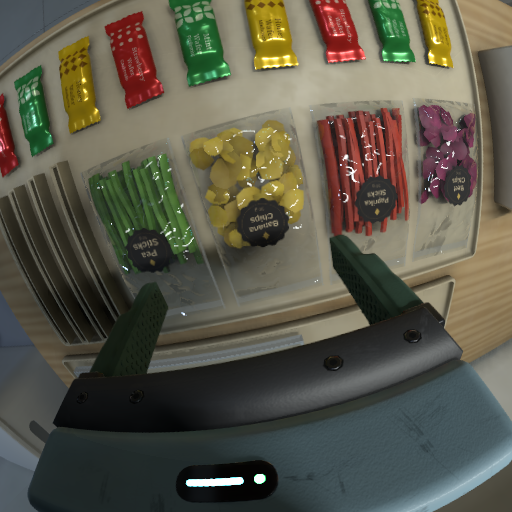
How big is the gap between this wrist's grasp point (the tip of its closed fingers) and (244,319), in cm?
12.3

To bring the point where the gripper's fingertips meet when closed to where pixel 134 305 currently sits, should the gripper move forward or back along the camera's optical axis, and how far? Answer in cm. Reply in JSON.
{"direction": "back", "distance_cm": 2.3}

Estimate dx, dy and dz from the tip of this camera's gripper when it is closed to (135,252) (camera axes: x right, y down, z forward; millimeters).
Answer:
(-96, -14, 60)

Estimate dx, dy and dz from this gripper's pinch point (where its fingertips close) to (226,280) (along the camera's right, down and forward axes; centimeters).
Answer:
(-2.1, 1.3, 10.1)

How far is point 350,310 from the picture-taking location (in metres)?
0.273

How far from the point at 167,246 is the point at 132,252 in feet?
0.110

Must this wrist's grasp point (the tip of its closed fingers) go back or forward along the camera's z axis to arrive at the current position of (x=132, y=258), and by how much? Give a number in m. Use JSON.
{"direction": "forward", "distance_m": 0.063}

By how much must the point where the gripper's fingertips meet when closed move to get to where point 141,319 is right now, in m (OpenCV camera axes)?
(-0.050, 0.021, -0.031)

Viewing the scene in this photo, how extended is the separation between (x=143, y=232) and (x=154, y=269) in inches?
1.37

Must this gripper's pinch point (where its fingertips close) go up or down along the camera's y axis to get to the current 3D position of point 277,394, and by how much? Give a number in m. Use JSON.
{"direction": "down", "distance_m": 0.019}

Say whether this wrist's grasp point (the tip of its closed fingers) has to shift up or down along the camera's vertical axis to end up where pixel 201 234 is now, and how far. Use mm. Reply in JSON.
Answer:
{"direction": "up", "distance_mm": 30}

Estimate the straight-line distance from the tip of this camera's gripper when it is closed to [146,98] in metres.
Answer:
0.158

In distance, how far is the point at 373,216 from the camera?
212 mm

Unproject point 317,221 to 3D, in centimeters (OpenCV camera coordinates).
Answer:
(5.5, -3.1, 23.4)

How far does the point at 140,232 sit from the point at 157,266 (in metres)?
0.033

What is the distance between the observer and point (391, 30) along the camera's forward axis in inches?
5.78

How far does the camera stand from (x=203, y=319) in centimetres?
27.1

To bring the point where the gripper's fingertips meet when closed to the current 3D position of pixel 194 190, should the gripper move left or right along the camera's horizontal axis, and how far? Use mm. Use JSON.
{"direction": "left", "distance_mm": 45}

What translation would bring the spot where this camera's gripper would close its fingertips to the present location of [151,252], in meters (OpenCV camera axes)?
(-0.081, -0.014, 0.060)

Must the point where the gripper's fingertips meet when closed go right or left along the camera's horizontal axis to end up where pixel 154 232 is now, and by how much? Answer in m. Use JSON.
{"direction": "left", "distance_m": 0.076}
